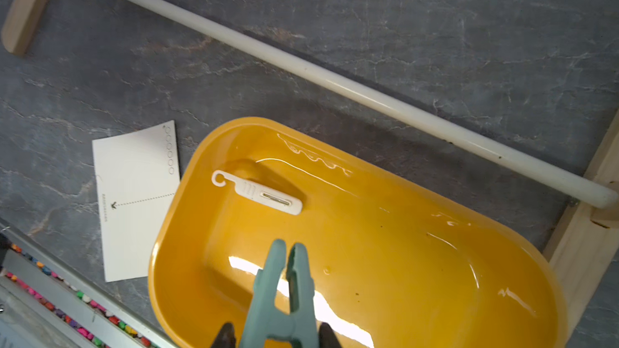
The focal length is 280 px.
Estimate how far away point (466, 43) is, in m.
0.229
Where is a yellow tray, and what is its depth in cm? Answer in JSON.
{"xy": [151, 277], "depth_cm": 20.5}
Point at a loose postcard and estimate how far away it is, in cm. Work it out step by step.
Position in the image: (134, 202)
Edge pixels: (133, 132), (147, 276)
Size in the image = √((147 - 133)² + (276 - 132)²) = 145 px
Physical size ≈ 14.0 cm
Depth = focal length · physical size / size in the image = 280 · 14.0 / 145 = 27.0 cm
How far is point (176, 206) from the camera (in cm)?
20.6
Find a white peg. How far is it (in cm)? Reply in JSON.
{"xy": [260, 194], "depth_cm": 23.4}
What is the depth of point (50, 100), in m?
0.330
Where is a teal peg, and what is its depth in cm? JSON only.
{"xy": [266, 287], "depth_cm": 9.3}
